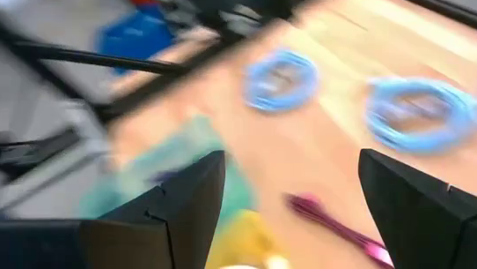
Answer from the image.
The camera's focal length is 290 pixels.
Q: Along the gripper's forward direction, how far do the fingertips have left to the light blue coil located at column 273, row 104?
A: 16.5 inches
